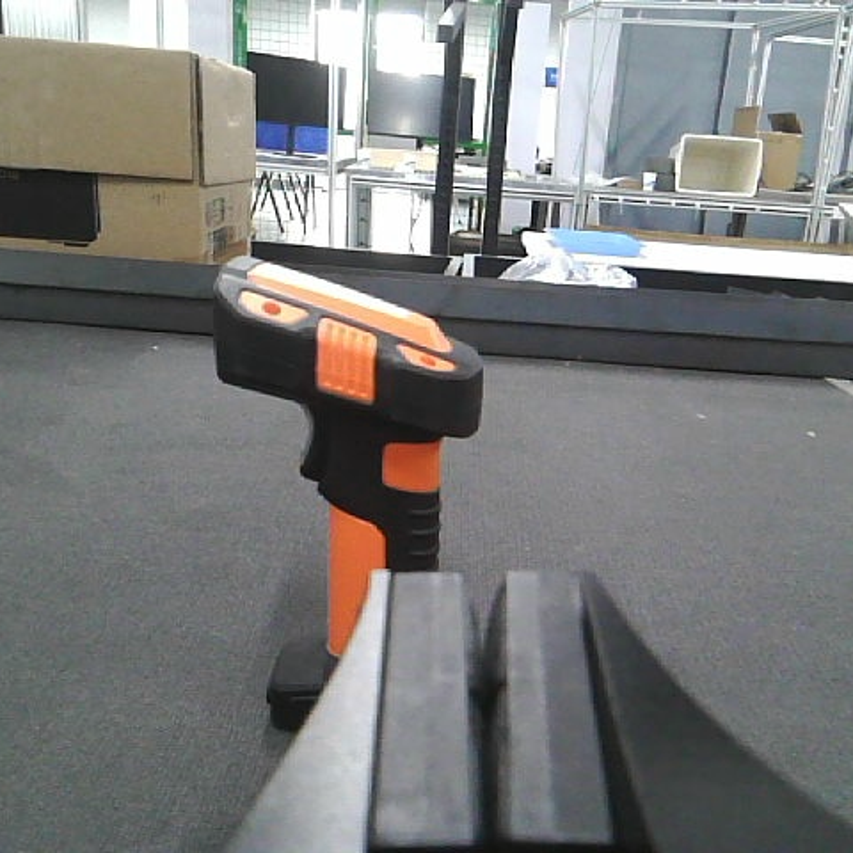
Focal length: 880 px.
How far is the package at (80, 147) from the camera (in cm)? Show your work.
Real size ≈ 21.9 cm
Opposite edges: (73, 253), (88, 45)
Apparent size = √((88 - 73)² + (253 - 45)²) = 209 px
Distance from the camera = focal length × real size / apparent size = 880 × 21.9 / 209 = 92.2 cm
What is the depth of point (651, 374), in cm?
93.8
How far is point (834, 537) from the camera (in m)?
0.575
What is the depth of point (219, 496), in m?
0.570
